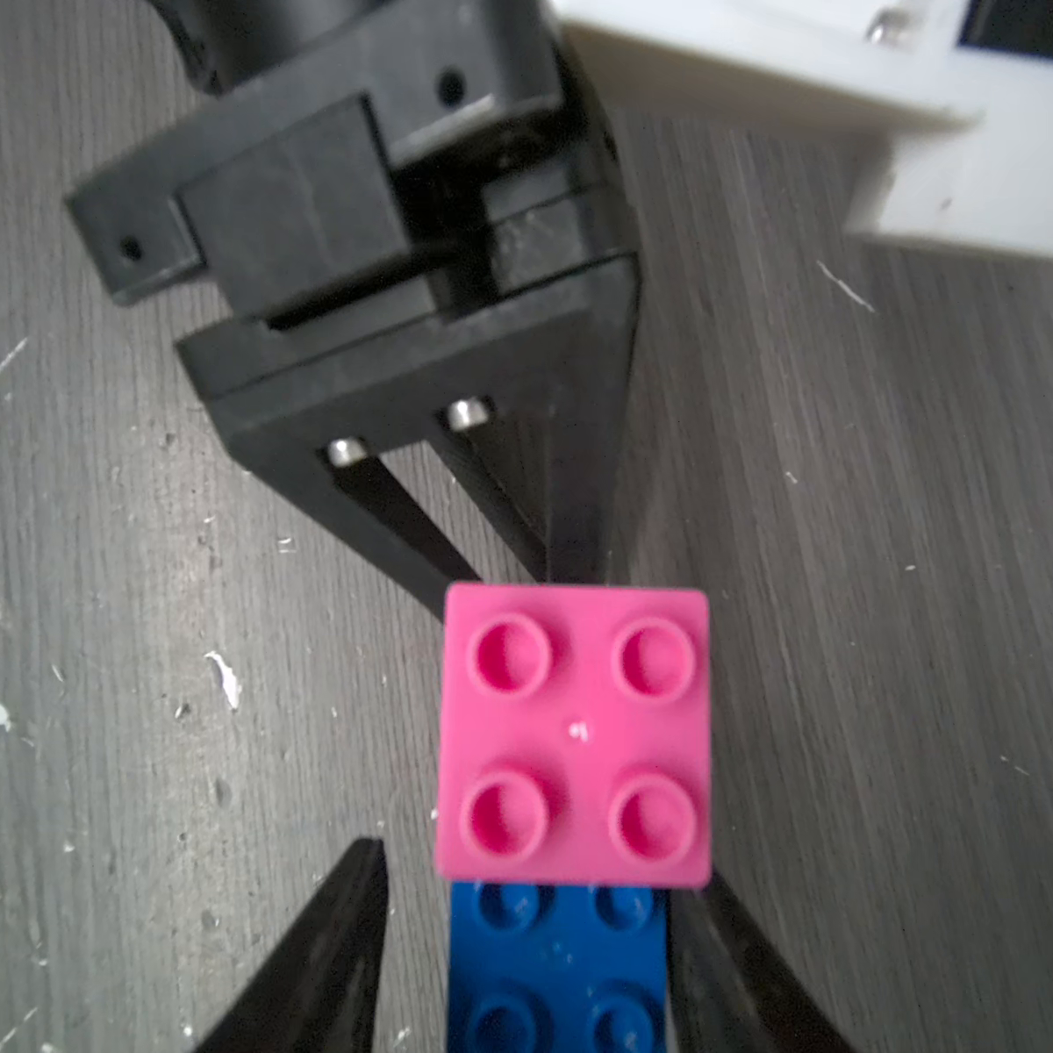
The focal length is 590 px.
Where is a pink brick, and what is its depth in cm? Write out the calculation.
Location: (578, 670)
Edge pixels: (441, 732), (708, 739)
Size in pixels = √((708 - 441)² + (739 - 732)²) = 267 px
Actual size ≈ 3.2 cm
Distance = focal length × actual size / size in pixels = 590 × 3.2 / 267 = 7.1 cm
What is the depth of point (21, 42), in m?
0.183
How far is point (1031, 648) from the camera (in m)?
0.171
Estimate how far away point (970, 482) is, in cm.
17.8
